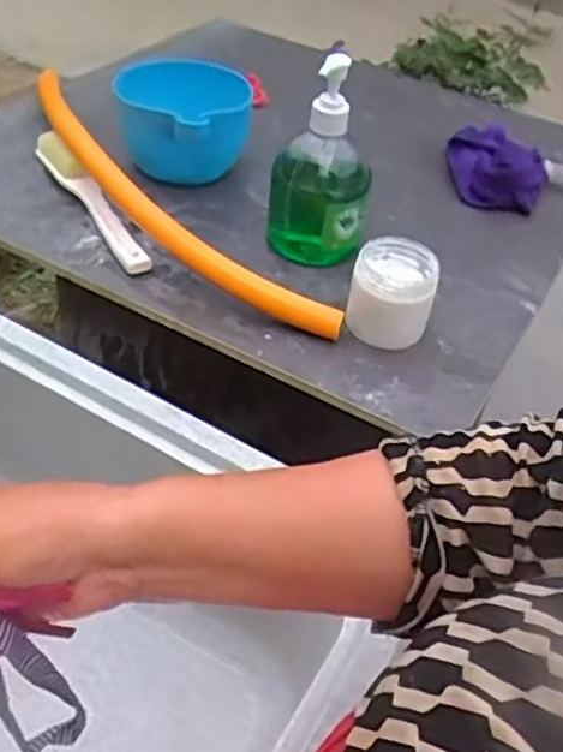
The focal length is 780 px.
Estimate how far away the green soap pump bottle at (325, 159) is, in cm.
67.3
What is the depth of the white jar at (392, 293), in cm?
62.3
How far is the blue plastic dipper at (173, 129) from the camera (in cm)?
78.2
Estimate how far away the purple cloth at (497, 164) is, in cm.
85.0
